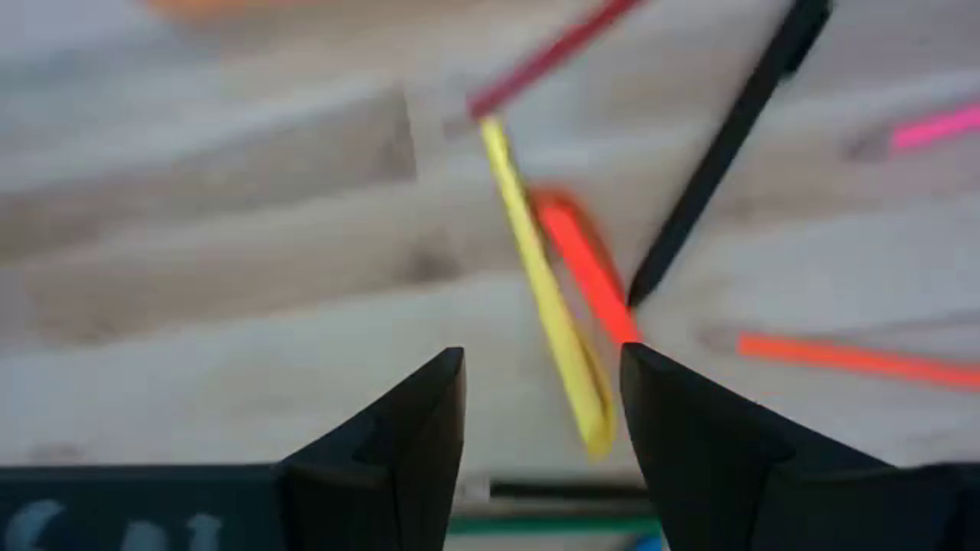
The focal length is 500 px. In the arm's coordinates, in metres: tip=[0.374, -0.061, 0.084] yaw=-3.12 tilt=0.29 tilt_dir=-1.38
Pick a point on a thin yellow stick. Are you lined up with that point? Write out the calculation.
Thin yellow stick: at (544, 299)
Where the gripper would land: (532, 314)
Error right in the picture ≈ 0.004 m
Error up in the picture ≈ 0.007 m
Picture right, in the arm's axes = (cos(yaw), sin(yaw)) = (cos(-3.12), sin(-3.12)) = (-1.000, -0.022)
Picture up, in the arm's axes = (-sin(yaw), cos(yaw)) = (0.022, -1.000)
Move = error right × picture right + error up × picture up = 0.004 × (-1.000, -0.022) + 0.007 × (0.022, -1.000) = (-0.004, -0.007) m
New position = tip + move = (0.374, -0.061) + (-0.004, -0.007) = (0.370, -0.068) m
Length of the move = √((-0.004)² + (-0.007)²) = 0.008 m
Lined up (within 0.02 m)? 0.008 < 0.02, so yes
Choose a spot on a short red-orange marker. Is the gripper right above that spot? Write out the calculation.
Short red-orange marker: at (585, 271)
Where the gripper would land: (532, 314)
Error right in the picture ≈ 0.020 m
Error up in the picture ≈ 0.018 m
Picture right, in the arm's axes = (cos(yaw), sin(yaw)) = (cos(-3.12), sin(-3.12)) = (-1.000, -0.022)
Picture up, in the arm's axes = (-sin(yaw), cos(yaw)) = (0.022, -1.000)
Move = error right × picture right + error up × picture up = 0.020 × (-1.000, -0.022) + 0.018 × (0.022, -1.000) = (-0.020, -0.018) m
New position = tip + move = (0.374, -0.061) + (-0.020, -0.018) = (0.354, -0.079) m
Length of the move = √((-0.020)² + (-0.018)²) = 0.027 m
Lined up (within 0.02 m)? 0.027 ≥ 0.02, so no
